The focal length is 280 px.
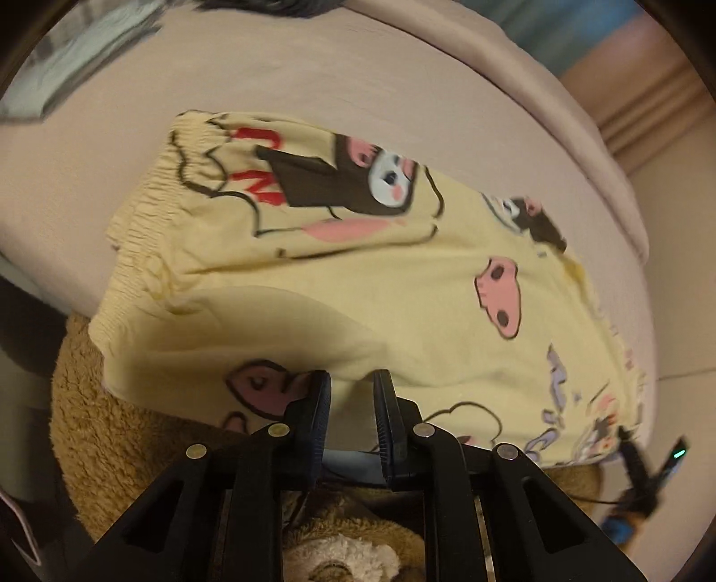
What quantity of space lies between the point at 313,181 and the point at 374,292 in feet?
0.216

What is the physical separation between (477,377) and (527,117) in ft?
1.996

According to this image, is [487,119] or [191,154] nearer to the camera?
[191,154]

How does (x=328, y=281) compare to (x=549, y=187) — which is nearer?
(x=328, y=281)

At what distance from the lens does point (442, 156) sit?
21.0 cm

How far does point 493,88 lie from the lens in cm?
39.1

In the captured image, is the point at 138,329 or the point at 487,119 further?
the point at 487,119

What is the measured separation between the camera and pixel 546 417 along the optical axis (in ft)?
0.536

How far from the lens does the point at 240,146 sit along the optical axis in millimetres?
120

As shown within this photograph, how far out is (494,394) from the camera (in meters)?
0.145

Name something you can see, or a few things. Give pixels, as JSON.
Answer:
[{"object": "plaid cloth", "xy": [67, 67]}, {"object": "pink bed", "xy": [90, 178]}, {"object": "brown fluffy rug", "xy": [112, 425]}]

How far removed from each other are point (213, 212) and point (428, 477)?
5.24 inches

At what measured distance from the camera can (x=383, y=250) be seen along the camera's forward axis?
13.6cm

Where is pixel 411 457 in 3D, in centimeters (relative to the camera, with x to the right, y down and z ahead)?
(1.5, 4.3, 6.7)

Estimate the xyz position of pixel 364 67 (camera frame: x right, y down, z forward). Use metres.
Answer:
(0.010, -0.267, 0.225)

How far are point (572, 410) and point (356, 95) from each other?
35.4cm

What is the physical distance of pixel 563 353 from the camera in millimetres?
185

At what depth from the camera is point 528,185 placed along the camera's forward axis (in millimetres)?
269
